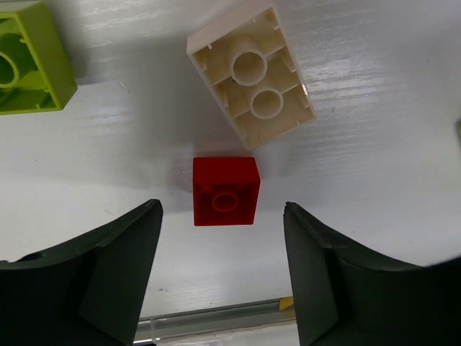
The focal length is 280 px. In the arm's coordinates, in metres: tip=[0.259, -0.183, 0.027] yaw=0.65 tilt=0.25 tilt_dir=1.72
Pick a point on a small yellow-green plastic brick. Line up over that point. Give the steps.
Small yellow-green plastic brick: pixel (26, 27)
Spot straight below the gripper: (219, 207)
Offset right in the image ~ -0.057 m
Offset up in the image ~ 0.089 m
Image right, in the arm's axes = (cos(yaw), sin(yaw)) = (cos(0.65), sin(0.65)) = (0.796, 0.605)
Image up, in the arm's axes = (-sin(yaw), cos(yaw)) = (-0.605, 0.796)
Move = offset right * image right + offset up * image up = -0.057 * (0.796, 0.605) + 0.089 * (-0.605, 0.796) = (-0.099, 0.036) m
New position = tip + move = (0.259, -0.183) + (-0.099, 0.036) = (0.160, -0.147) m
Distance to move = sqrt((-0.099)**2 + 0.036**2) = 0.105 m
Lined up already (within 0.02 m)? 0.105 >= 0.02, so no
